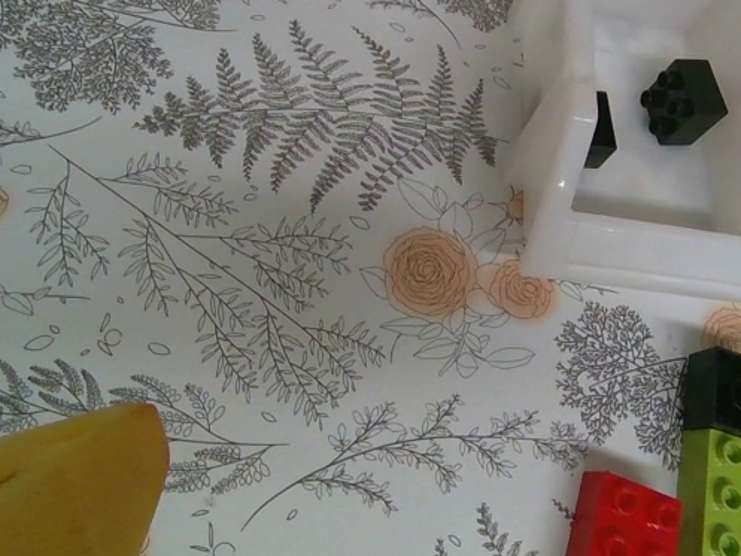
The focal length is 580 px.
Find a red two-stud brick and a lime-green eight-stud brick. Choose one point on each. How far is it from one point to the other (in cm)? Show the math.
Red two-stud brick: at (625, 528), depth ~ 20.3 cm
Lime-green eight-stud brick: at (725, 531), depth ~ 21.0 cm
Gap in the image plane ~ 3.9 cm
Depth gap = 21.0 - 20.3 = 0.7 cm
Straight-line distance = sqrt(gap in the image plane**2 + depth gap**2) = sqrt(3.9**2 + 0.7**2) = 4.0 cm
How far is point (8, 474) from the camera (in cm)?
7.1
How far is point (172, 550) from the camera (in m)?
0.188
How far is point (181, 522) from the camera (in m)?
0.192
